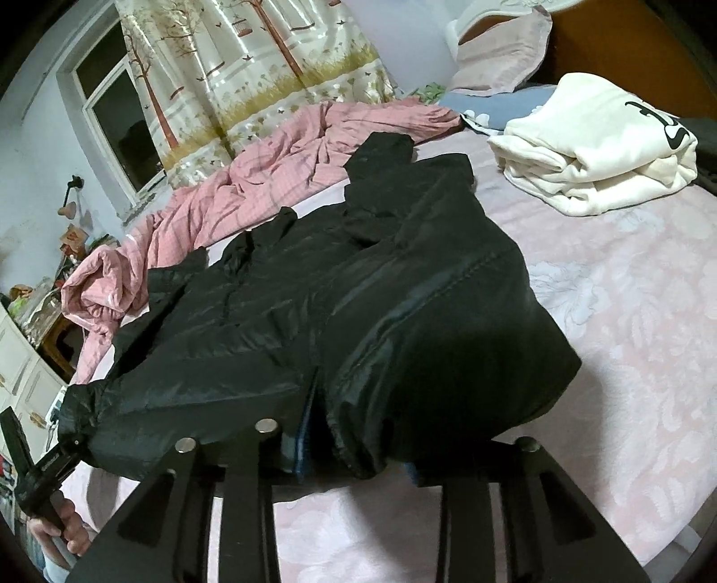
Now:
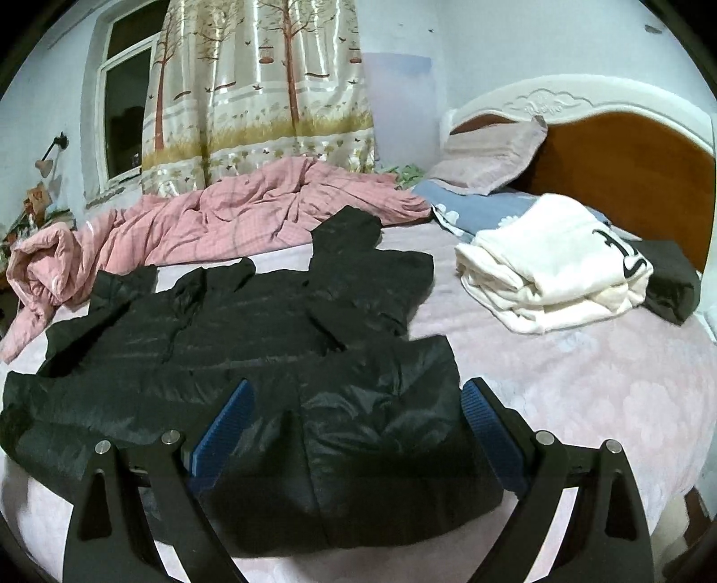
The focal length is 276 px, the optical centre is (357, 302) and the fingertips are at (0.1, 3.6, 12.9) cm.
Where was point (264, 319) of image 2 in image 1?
[311, 255]
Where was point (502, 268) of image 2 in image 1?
[539, 150]
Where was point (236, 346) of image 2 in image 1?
[286, 288]
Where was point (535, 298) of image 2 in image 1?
[581, 173]
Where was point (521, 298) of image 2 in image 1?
[568, 178]
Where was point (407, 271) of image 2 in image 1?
[441, 172]
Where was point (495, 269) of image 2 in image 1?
[533, 152]
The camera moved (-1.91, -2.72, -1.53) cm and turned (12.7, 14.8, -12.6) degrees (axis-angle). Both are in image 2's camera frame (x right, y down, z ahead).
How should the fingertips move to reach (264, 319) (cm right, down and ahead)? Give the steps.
Match in image 1: (311, 255)
Lens distortion: too large to triangulate
Depth ≈ 32.1 cm
Right of the camera ≈ -11.3 cm
Down from the camera ≈ 2.0 cm
Offset = (right, down, depth) - fingertips = (-11.3, 2.0, 32.1) - (0.1, 3.6, 12.9) = (-11.4, -1.6, 19.2) cm
Between the fingers? no
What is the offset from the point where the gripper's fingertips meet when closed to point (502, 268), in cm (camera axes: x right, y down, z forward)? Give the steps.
Match in image 1: (539, 150)
Lens distortion: too large to triangulate
Depth ≈ 30.2 cm
Right of the camera ≈ 17.6 cm
Down from the camera ≈ -4.1 cm
Offset = (right, down, depth) - fingertips = (17.6, -4.1, 30.2) - (0.1, 3.6, 12.9) = (17.5, -7.7, 17.3) cm
Between the fingers? no
